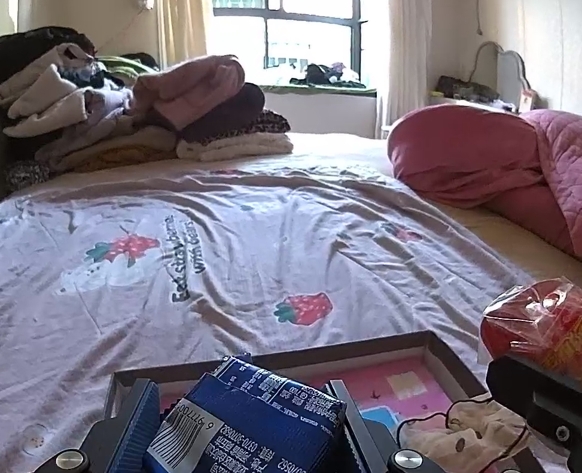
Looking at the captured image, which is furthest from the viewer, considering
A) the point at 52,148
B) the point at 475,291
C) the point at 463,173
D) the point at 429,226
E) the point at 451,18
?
the point at 451,18

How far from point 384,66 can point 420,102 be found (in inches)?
16.16

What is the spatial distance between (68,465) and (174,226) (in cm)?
56.1

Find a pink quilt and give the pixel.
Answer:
(578, 181)

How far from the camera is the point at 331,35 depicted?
3.257 meters

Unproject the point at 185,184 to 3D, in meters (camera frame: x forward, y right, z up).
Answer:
(0.788, -0.230, 0.118)

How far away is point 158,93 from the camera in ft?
3.503

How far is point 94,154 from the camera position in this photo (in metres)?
1.062

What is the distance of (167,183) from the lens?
2.604ft

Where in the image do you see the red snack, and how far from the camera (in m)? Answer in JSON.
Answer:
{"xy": [554, 337], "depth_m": 0.097}

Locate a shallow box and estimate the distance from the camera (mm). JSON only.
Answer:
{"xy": [281, 360], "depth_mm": 306}

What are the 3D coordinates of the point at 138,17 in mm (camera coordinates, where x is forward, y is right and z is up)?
(2119, -990, 1593)

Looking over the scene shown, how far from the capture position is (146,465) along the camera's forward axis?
8.3 centimetres

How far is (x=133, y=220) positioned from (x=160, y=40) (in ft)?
7.113

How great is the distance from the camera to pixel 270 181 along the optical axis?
821 mm

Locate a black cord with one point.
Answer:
[425,418]

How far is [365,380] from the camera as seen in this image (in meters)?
0.311

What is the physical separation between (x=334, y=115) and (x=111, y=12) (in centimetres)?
188.0

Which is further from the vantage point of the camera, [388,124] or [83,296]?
[388,124]

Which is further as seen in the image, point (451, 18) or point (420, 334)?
point (451, 18)

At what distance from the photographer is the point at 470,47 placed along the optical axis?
9.145 ft
